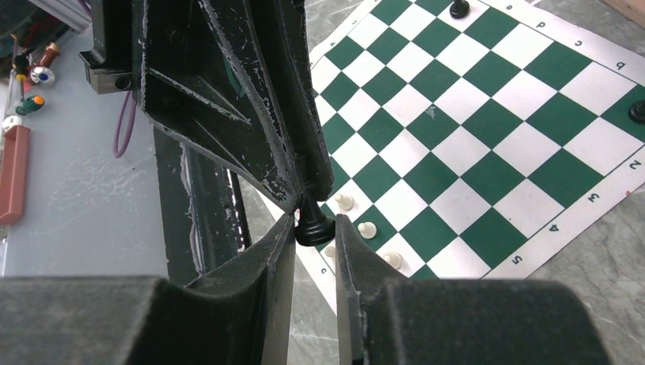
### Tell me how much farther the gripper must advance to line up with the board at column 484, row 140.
0.138 meters.

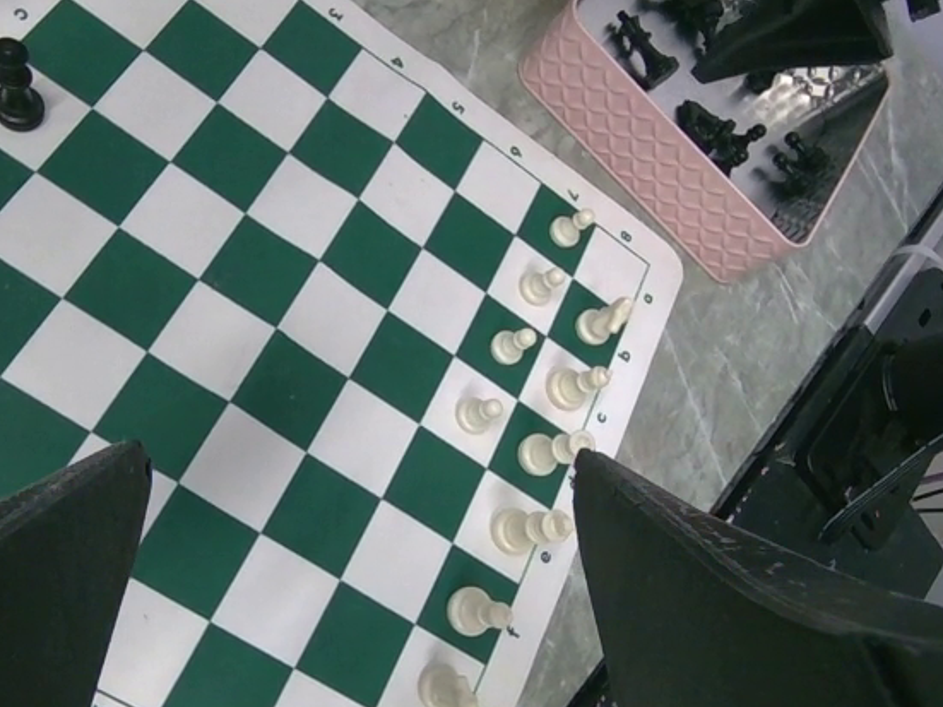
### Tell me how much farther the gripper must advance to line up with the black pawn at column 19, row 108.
0.175 meters.

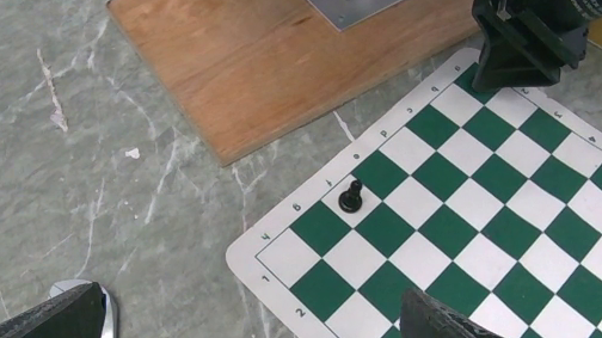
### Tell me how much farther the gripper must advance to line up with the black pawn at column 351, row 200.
0.211 meters.

